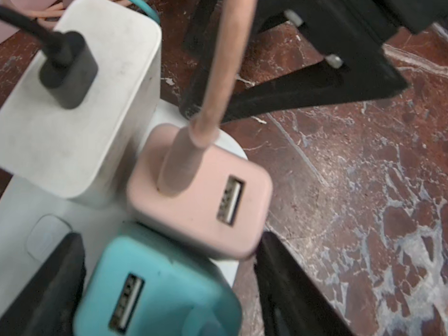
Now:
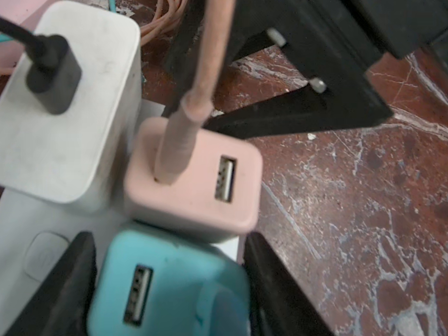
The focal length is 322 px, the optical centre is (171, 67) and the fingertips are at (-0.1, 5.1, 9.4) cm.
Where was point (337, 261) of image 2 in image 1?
[345, 189]
